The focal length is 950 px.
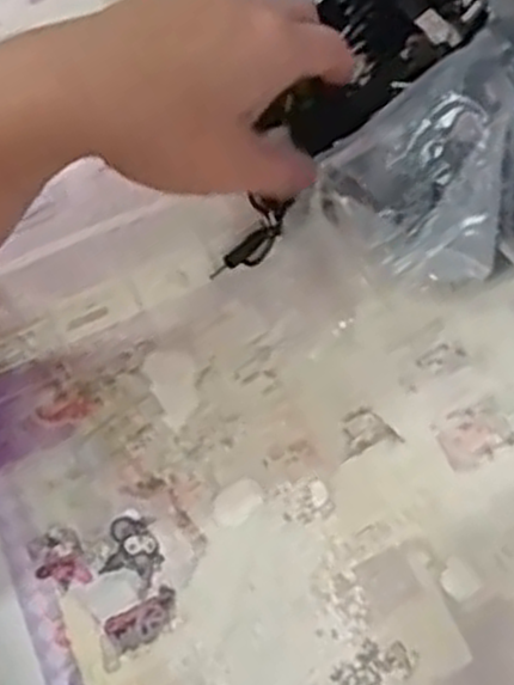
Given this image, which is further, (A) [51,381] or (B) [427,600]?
(A) [51,381]

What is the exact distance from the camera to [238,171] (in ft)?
1.166

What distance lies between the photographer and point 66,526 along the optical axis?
1.294ft

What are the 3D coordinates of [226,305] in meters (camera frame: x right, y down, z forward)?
(-0.013, -0.017, 0.421)

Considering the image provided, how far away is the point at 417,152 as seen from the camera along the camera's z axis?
0.369 meters

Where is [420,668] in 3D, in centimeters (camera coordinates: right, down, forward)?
(6.2, 12.2, 36.7)

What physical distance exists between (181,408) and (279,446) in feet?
0.147

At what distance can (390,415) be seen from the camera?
0.400 meters

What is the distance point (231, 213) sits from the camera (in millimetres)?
433

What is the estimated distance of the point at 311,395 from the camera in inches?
15.93

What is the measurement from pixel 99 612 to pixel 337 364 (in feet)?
0.447

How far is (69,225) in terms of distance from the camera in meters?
0.442

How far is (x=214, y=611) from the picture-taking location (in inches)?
14.95

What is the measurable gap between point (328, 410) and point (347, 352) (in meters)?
0.027

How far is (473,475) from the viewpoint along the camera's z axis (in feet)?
1.276

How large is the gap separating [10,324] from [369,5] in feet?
0.746

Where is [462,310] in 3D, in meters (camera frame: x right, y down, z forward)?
(0.091, -0.014, 0.414)

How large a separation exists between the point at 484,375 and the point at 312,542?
101 mm

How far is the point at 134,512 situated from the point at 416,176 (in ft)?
0.577

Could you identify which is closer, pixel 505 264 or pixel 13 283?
pixel 505 264
